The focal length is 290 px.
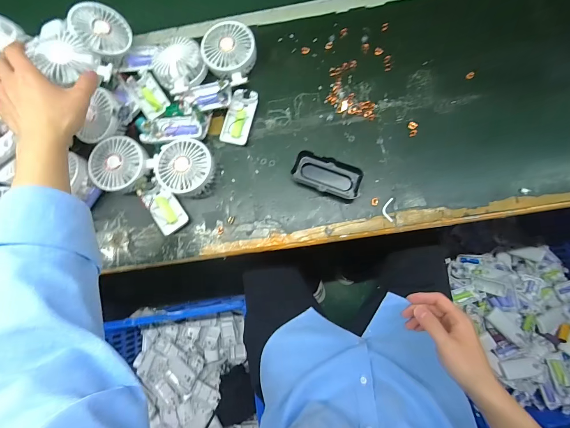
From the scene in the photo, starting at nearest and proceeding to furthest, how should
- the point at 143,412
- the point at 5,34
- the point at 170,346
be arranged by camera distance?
the point at 143,412 → the point at 5,34 → the point at 170,346

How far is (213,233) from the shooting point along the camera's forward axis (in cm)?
45.6

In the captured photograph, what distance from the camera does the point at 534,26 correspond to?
46.8 centimetres

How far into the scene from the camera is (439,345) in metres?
0.35

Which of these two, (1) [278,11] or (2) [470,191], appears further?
(1) [278,11]

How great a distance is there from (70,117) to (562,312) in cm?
110.9

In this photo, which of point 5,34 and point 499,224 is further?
point 499,224

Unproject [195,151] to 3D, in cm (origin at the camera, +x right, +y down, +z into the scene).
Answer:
(-13.7, -9.5, 43.5)

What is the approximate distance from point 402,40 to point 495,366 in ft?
2.54

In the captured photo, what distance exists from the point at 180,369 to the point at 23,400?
2.369 ft

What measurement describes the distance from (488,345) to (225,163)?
2.608 feet

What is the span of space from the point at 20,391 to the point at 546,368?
98.0 centimetres

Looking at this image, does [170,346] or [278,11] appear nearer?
[278,11]

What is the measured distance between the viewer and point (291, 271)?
626mm

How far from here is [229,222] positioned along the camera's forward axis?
1.500ft

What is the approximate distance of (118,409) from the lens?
22.9 cm

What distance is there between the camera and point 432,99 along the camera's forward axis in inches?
18.08

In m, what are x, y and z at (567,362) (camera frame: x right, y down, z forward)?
(0.707, 0.371, 0.712)

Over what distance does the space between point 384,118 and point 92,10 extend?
49.3 centimetres

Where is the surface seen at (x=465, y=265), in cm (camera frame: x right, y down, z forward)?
(51.6, 14.6, 81.7)

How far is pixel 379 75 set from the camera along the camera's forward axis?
1.563ft

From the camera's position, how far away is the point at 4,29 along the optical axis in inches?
16.64

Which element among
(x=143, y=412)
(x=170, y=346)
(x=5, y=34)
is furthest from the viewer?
(x=170, y=346)
